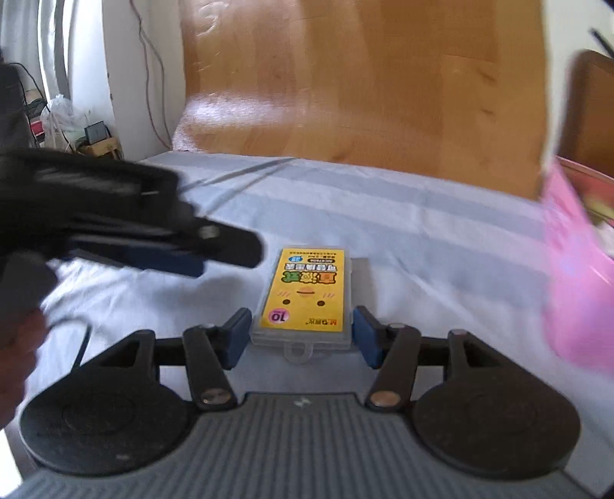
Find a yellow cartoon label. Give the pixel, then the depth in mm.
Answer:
[305, 298], 137 mm

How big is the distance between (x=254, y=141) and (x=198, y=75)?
0.210 m

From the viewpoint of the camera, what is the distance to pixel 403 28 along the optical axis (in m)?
0.262

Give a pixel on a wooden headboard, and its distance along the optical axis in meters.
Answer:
[365,88], 0.335 meters

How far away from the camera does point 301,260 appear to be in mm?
159

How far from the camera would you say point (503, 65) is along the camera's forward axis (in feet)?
0.733

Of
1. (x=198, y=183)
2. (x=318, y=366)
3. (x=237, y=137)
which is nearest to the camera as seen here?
(x=318, y=366)

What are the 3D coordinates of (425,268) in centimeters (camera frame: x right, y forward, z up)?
(7.8, 17.9, -1.0)

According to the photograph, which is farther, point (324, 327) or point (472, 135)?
point (472, 135)

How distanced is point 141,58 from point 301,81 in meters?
0.594

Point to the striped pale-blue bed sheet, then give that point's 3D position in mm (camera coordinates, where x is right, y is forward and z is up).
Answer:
(384, 215), at (68, 245, 33)

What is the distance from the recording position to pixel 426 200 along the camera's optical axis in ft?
0.895

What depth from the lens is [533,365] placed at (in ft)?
0.334

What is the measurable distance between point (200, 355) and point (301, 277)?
0.081 m

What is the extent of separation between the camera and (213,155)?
0.518 m

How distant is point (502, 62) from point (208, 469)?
1.339ft

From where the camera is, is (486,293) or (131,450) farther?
(486,293)

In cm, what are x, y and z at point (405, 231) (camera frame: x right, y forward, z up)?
(7.9, 22.1, 1.7)

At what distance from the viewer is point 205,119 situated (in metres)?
0.510

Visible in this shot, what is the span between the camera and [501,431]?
39 millimetres
